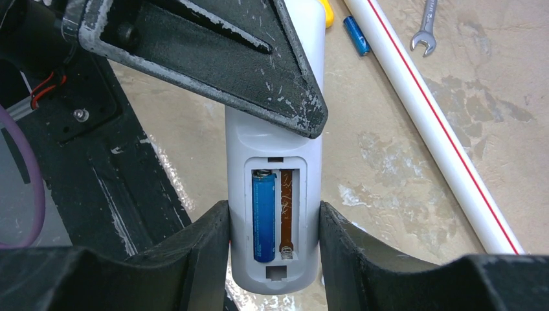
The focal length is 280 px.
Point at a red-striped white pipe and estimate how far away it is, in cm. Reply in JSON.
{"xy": [489, 223], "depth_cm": 23.5}
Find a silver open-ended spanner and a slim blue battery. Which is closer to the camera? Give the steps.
Silver open-ended spanner: pixel (424, 38), depth ≈ 28.5 cm
Slim blue battery: pixel (263, 177), depth ≈ 12.2 cm
Depths: 12.2 < 28.5
Answer: slim blue battery
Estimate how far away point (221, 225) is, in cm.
10.8
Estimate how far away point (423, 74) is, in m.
0.283
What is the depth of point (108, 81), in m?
0.291
